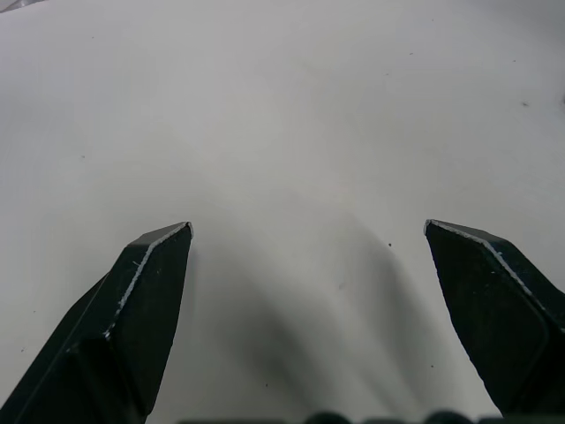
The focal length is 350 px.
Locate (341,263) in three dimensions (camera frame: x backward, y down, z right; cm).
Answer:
(-13.3, 2.1, 2.4)

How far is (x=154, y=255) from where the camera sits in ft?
0.24

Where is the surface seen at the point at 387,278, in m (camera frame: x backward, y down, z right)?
(-0.129, 0.026, 0.041)

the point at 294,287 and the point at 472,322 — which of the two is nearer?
the point at 472,322

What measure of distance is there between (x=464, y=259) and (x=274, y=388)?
0.07 m

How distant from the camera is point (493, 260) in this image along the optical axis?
2.76 inches

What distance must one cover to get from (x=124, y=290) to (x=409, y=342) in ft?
0.31

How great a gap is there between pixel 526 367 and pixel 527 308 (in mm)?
11

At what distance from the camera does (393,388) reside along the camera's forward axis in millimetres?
108

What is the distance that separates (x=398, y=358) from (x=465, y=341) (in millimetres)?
37

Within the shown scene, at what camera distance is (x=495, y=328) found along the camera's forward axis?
6.9cm

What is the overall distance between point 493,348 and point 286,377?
0.06m

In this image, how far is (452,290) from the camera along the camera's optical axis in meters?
0.09

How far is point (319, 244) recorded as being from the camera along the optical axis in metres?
0.14

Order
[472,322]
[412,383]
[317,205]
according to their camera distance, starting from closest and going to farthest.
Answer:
[472,322]
[412,383]
[317,205]

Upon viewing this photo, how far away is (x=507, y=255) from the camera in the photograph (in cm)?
6.9

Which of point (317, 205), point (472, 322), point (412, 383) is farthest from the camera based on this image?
point (317, 205)

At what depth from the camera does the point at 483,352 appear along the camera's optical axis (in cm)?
7.4

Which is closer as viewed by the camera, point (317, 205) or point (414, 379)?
point (414, 379)

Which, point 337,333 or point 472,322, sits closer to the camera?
point 472,322

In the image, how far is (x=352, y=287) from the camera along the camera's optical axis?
0.13 metres

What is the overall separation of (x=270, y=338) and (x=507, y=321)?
7.4cm

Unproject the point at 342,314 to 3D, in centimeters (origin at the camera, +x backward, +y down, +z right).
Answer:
(-12.2, 3.7, 2.2)
